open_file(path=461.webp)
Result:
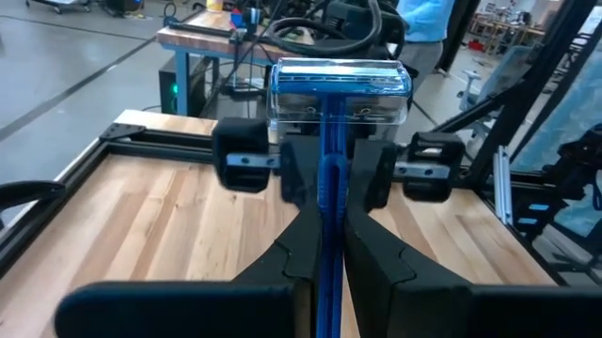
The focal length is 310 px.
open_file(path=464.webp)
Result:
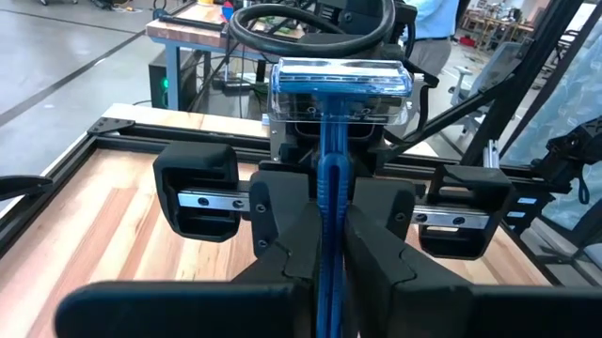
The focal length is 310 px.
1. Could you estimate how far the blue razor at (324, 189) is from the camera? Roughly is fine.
About 0.1 m
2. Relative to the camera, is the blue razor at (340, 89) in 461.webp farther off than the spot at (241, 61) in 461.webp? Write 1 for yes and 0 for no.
0
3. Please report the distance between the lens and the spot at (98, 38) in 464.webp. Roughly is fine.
About 3.9 m
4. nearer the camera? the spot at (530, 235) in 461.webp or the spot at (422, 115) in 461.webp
The spot at (530, 235) in 461.webp
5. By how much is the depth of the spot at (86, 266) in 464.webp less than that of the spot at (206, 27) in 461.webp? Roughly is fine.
1.3 m
